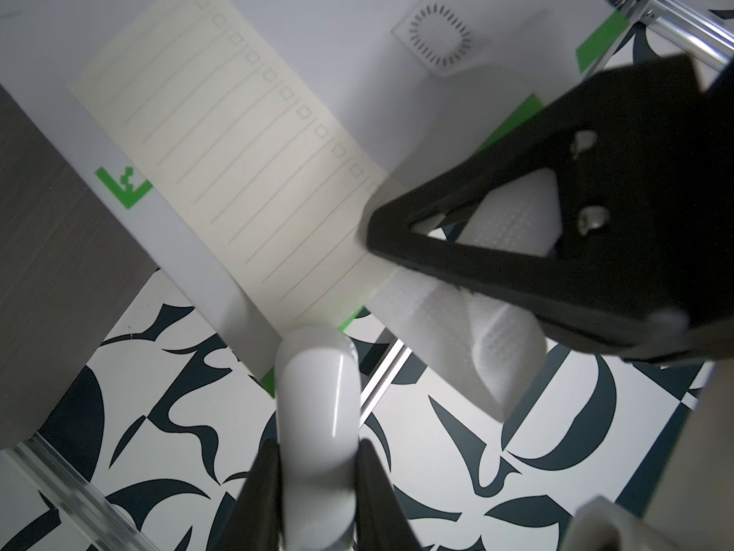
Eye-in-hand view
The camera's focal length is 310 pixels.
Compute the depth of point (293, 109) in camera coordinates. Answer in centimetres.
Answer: 12.0 cm
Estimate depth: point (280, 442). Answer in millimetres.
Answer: 85 mm
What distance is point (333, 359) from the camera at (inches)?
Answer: 3.3 in
